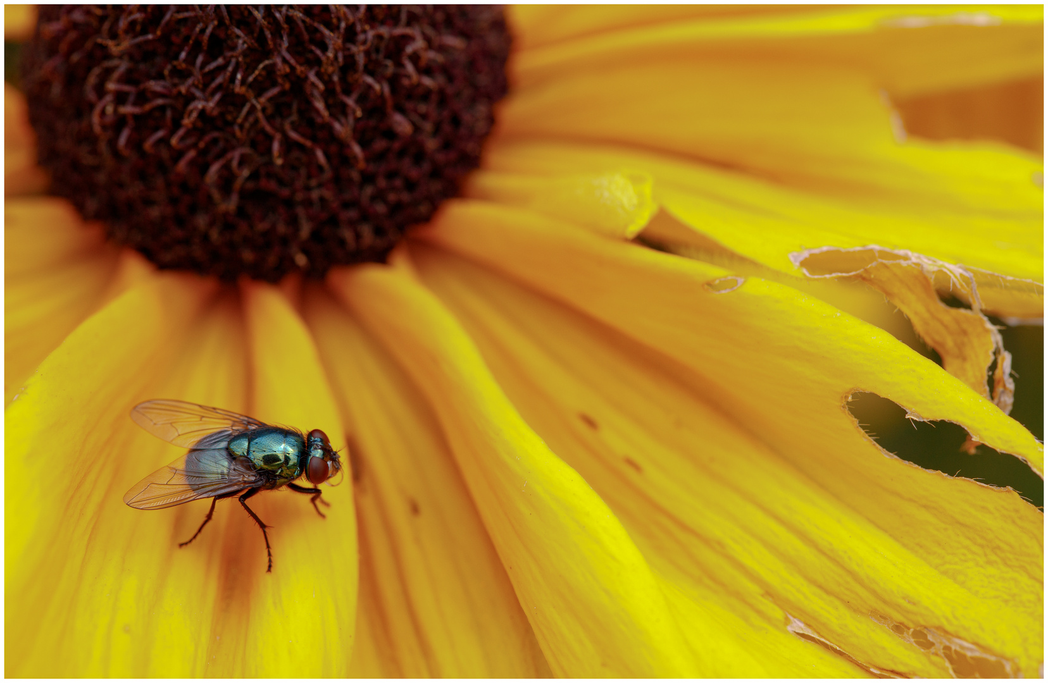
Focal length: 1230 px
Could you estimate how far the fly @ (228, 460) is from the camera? around 4.8 centimetres
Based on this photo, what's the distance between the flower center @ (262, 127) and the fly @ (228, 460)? around 1.4 centimetres
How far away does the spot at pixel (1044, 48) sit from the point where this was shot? around 6.2 centimetres
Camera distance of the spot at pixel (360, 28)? around 5.1 centimetres
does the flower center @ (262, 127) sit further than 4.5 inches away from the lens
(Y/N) N
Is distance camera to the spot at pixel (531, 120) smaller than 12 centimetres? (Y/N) Y
